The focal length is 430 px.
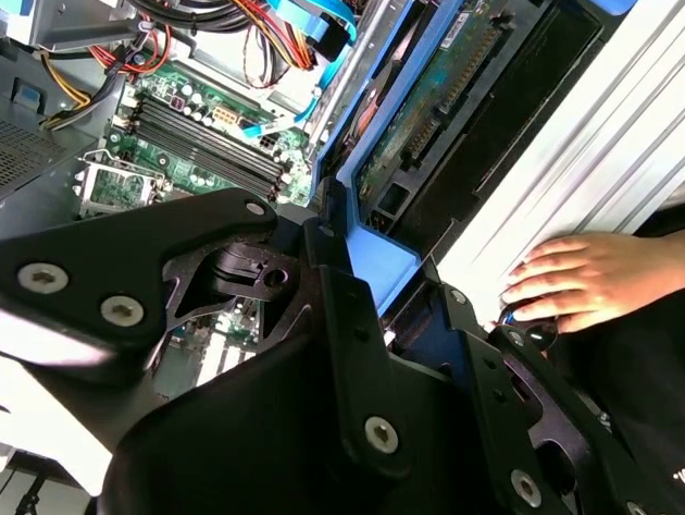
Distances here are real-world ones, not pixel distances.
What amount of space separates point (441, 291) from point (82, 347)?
95 mm

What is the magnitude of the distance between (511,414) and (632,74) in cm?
42.3

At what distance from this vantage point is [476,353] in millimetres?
99

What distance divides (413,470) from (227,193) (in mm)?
75

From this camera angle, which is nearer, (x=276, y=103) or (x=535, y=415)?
(x=535, y=415)

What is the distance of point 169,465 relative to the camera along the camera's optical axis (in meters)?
0.055

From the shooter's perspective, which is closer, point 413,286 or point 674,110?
point 413,286

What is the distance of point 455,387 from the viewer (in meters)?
0.093

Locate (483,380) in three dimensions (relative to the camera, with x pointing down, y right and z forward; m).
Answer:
(0.026, 0.029, 0.090)

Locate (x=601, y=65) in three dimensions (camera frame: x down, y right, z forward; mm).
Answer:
(-171, 231, 379)

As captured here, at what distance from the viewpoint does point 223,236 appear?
0.095m

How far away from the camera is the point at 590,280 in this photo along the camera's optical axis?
1.408ft

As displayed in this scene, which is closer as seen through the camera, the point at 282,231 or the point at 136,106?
the point at 282,231

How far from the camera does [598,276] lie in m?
0.429

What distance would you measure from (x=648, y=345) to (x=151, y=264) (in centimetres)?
75.6

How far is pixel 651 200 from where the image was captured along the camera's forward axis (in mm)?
443

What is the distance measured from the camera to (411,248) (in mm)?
138
